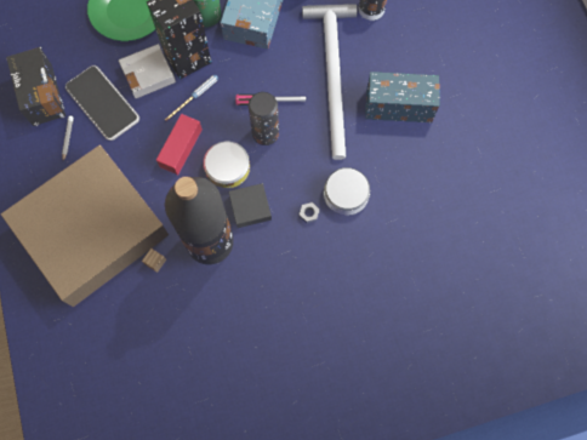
the depth at point <331, 203>? Measure in feet. Answer: Estimated at 4.3 feet.
is the camera less than 10 feet away from the box @ <402, 97> Answer: Yes
Is point <93, 91> in excess of 2 feet from the lens? Answer: Yes
What's the depth of the phone @ <102, 103> in this frame? Measure in feet. Answer: That's 4.6 feet.
Estimate the camera's range to point <62, 295>. Measure in feet. Answer: It's 4.0 feet away.
Depth estimate for point <243, 156>, please. Measure in feet. Answer: 4.4 feet, roughly.
Compute the depth of point <349, 424> in camera coordinates. Measure in feet. Answer: I'd estimate 4.1 feet.
